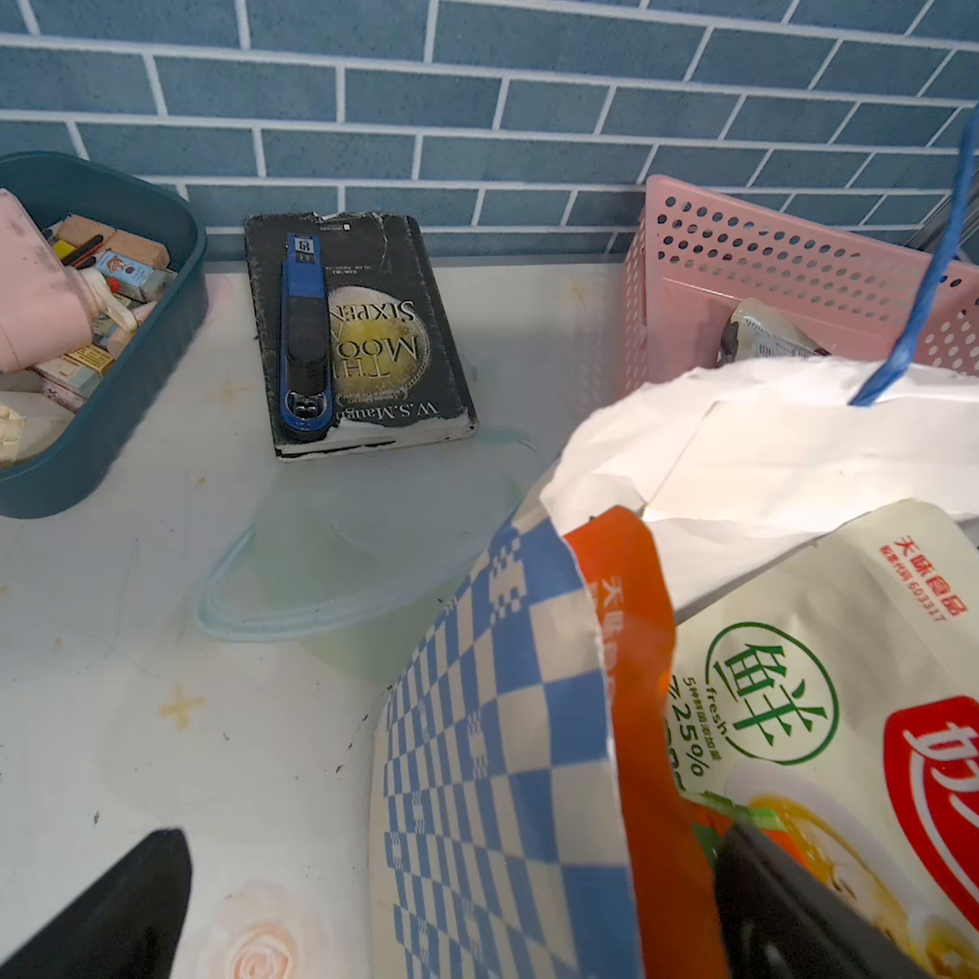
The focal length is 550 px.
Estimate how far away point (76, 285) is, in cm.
34.4
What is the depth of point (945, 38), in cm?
45.9
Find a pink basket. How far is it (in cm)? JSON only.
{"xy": [715, 250], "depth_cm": 51.7}
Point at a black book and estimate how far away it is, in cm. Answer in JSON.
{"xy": [405, 402], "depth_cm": 40.6}
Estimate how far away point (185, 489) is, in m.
0.369
